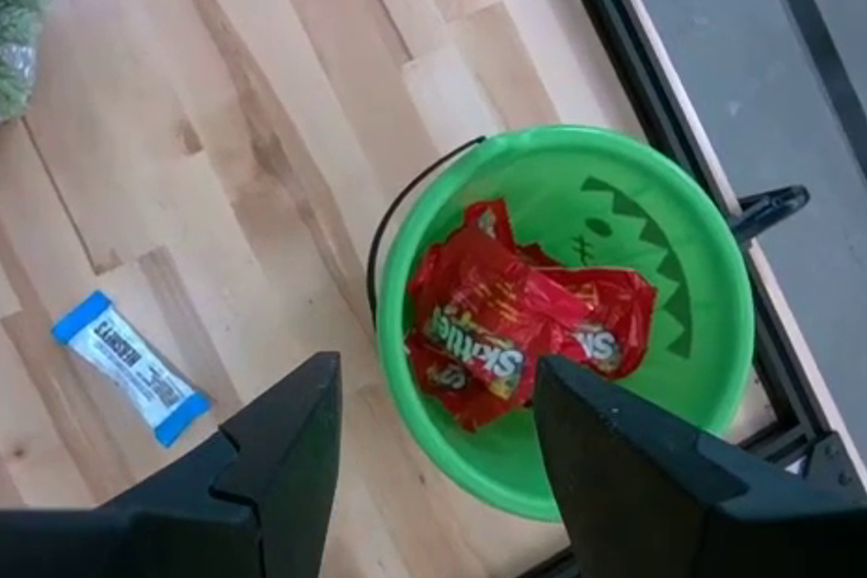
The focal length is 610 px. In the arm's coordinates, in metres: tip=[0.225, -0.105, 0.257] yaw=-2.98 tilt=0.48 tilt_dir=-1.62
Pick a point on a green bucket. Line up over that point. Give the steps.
Green bucket: at (605, 201)
Spot straight below the gripper: (385, 367)
Offset right in the image ≈ 0.114 m
Offset up in the image ≈ 0.082 m
Image right, in the arm's axes = (cos(yaw), sin(yaw)) = (cos(-2.98), sin(-2.98)) = (-0.987, -0.161)
Image up, in the arm's axes = (-sin(yaw), cos(yaw)) = (0.161, -0.987)
Move = offset right × image right + offset up × image up = 0.114 × (-0.987, -0.161) + 0.082 × (0.161, -0.987) = (-0.099, -0.099) m
New position = tip + move = (0.225, -0.105) + (-0.099, -0.099) = (0.126, -0.204) m
Length of the move = √((-0.099)² + (-0.099)²) = 0.140 m
Already lined up (within 0.02 m)? 0.140 ≥ 0.02, so no
